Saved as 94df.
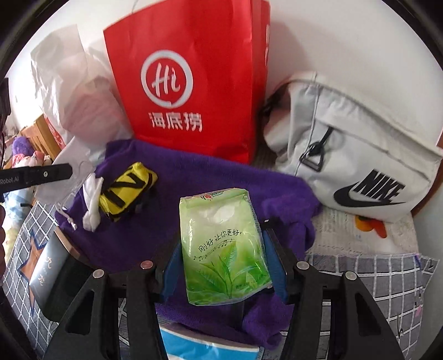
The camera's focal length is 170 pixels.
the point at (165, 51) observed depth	14.9 cm.
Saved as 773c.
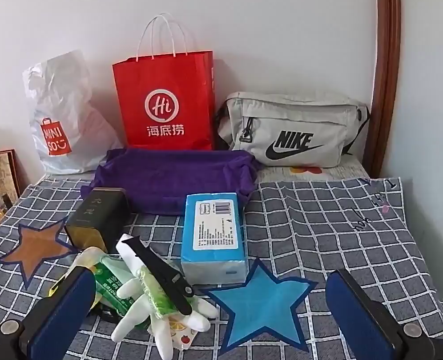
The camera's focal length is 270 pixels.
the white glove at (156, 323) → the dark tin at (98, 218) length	21.0 cm.
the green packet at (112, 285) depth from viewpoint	35.6 cm.
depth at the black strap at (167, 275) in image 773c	34.4 cm.
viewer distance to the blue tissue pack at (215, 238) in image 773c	39.5 cm.
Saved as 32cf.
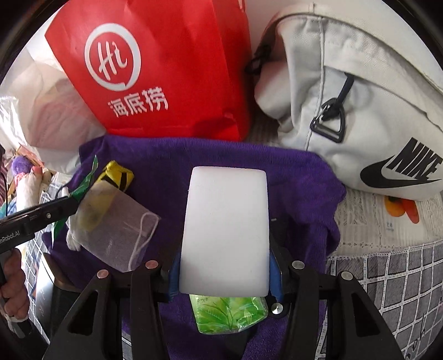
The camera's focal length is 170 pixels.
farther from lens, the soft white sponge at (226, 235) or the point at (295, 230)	The point at (295, 230).
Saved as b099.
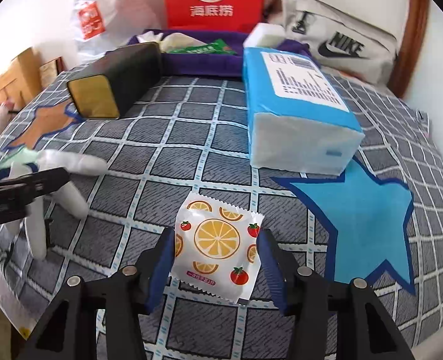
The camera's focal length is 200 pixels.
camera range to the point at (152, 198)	13.9 cm.
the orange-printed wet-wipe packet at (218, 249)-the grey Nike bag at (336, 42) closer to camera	The orange-printed wet-wipe packet.
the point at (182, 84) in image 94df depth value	18.3 cm.
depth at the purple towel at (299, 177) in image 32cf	14.8 cm.
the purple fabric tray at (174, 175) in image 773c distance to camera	65.4 cm.
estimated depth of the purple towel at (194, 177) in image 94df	26.4 cm.
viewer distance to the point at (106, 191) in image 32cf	17.4 cm.
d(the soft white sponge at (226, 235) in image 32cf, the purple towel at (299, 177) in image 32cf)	9.6 cm.
